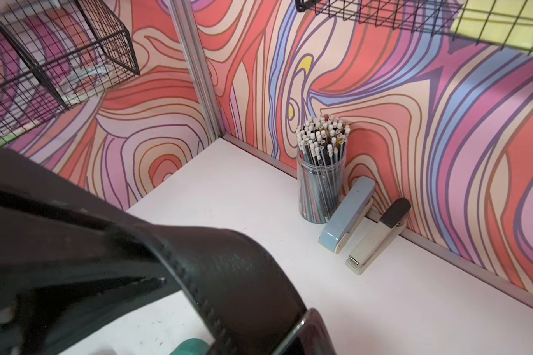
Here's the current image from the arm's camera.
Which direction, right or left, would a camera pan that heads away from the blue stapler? Left.
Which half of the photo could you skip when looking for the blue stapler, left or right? Left.
